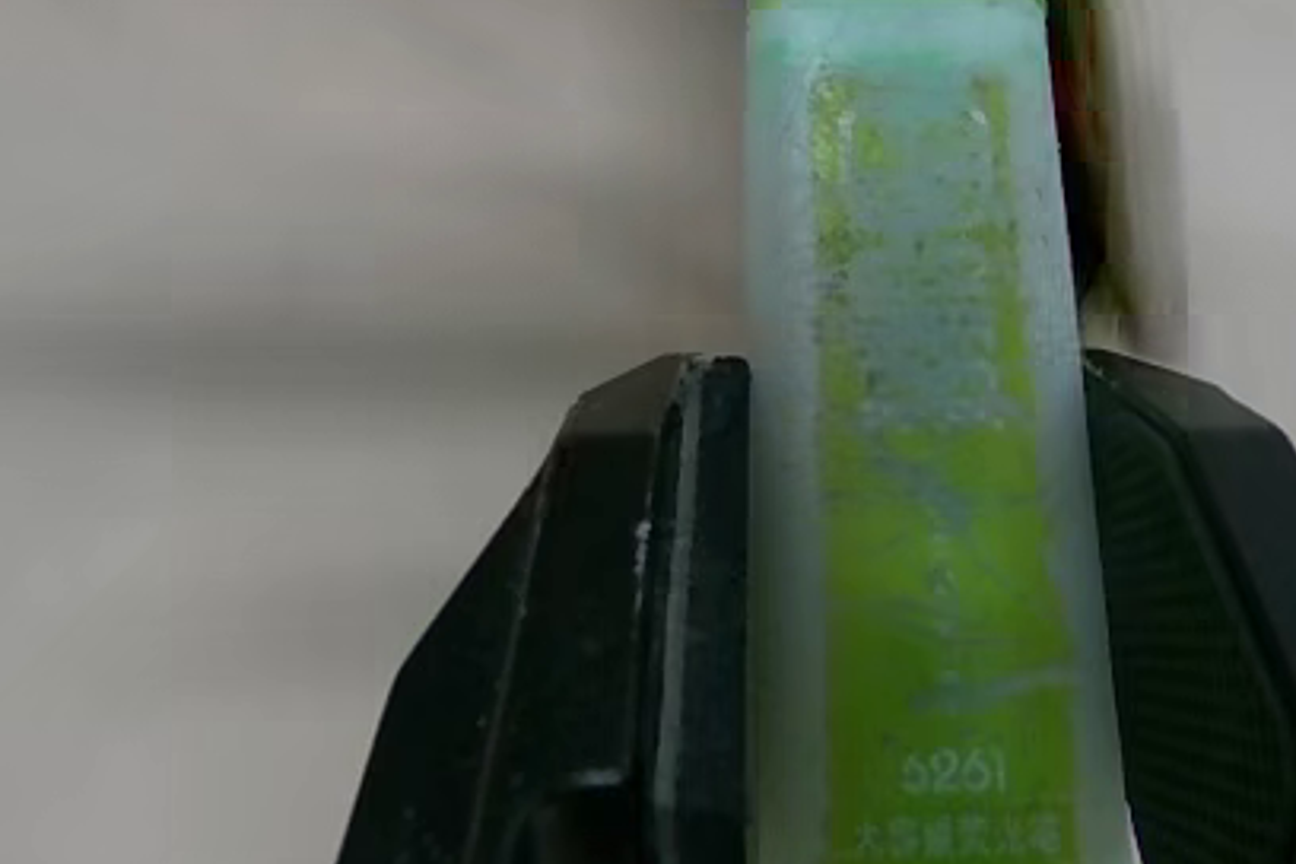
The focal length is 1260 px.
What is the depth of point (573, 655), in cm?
6.2
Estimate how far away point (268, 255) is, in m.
0.159
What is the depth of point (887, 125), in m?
0.092
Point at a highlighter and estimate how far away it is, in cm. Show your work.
Pixel: (906, 455)
Edges: (755, 357), (1079, 352)
Span in the image = √((1079 - 755)² + (357 - 352)²) = 324 px
Real span ≈ 2.3 cm
Depth = focal length · real span / span in the image = 1260 · 2.3 / 324 = 8.9 cm
